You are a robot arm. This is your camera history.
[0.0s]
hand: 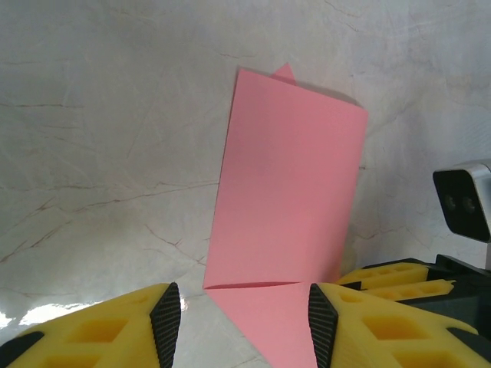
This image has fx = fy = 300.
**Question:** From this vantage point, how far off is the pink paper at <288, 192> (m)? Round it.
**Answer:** 0.16

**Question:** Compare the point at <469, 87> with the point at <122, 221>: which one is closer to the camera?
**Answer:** point at <122, 221>

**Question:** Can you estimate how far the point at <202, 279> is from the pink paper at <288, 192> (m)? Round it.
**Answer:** 0.06

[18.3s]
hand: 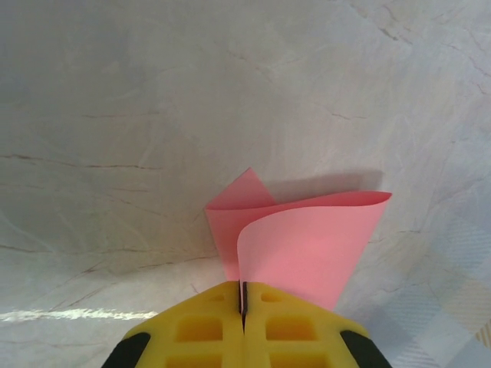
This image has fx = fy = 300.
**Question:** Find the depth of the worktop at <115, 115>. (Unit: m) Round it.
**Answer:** 0.07

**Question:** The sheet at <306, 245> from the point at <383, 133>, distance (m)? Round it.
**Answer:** 0.05

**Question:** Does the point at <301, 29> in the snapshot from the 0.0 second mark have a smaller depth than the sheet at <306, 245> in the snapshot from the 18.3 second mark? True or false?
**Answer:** False

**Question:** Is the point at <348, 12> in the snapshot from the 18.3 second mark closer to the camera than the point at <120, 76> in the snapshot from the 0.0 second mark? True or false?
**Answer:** True

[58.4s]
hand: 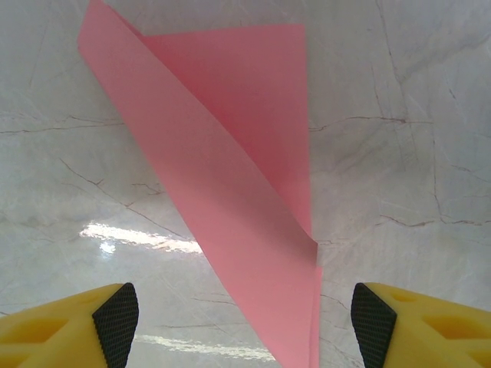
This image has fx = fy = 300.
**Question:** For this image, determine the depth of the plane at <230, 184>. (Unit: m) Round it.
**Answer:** 0.13

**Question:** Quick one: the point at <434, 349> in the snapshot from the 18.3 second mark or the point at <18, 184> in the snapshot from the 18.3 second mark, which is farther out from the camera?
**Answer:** point at <434, 349> in the snapshot from the 18.3 second mark

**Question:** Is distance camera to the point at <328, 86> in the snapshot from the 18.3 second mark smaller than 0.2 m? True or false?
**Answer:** True

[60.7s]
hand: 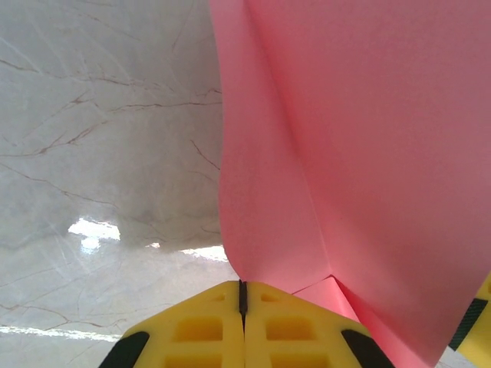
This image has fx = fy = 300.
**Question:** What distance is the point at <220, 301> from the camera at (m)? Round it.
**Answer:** 0.08

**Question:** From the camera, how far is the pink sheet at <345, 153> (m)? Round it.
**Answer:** 0.09

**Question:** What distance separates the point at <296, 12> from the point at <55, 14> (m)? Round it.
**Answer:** 0.06

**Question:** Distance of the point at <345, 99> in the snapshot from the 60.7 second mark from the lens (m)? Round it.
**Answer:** 0.09

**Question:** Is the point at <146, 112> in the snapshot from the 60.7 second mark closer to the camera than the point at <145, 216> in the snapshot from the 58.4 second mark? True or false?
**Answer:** True

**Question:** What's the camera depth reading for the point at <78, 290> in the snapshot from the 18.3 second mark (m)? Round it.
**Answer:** 0.08

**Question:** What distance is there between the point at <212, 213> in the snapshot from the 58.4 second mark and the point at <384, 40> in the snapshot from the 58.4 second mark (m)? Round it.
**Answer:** 0.10

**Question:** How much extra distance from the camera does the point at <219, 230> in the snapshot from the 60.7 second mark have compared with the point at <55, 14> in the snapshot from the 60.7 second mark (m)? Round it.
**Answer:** 0.03

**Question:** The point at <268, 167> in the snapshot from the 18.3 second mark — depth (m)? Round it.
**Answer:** 0.09

